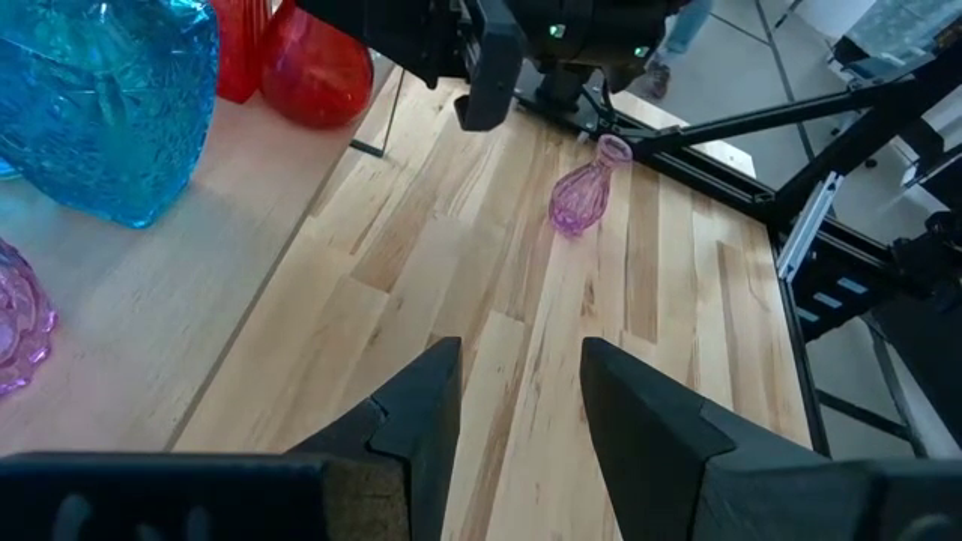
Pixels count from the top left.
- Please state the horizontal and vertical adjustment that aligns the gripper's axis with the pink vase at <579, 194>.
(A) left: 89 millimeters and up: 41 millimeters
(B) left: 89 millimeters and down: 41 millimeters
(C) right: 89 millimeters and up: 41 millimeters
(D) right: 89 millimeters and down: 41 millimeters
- D
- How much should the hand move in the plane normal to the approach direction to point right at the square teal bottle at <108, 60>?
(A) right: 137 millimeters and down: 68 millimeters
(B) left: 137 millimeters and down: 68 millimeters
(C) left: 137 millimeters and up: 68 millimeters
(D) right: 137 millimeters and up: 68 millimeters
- C
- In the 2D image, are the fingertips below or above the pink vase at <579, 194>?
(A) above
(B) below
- B
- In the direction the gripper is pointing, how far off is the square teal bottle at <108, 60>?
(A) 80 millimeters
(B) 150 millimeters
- A
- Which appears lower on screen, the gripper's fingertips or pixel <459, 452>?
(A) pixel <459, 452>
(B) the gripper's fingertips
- A
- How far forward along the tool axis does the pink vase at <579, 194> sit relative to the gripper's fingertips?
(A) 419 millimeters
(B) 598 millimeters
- A
